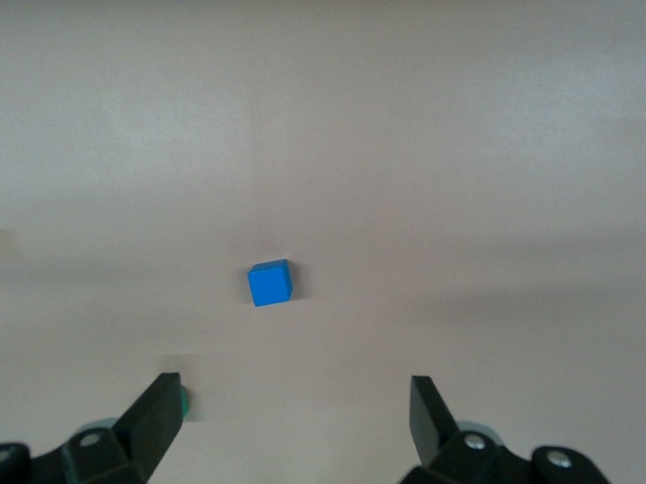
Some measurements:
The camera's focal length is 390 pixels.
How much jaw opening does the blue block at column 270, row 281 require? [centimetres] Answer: 5.4 centimetres
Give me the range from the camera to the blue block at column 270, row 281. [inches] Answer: The depth is 20.7 inches.
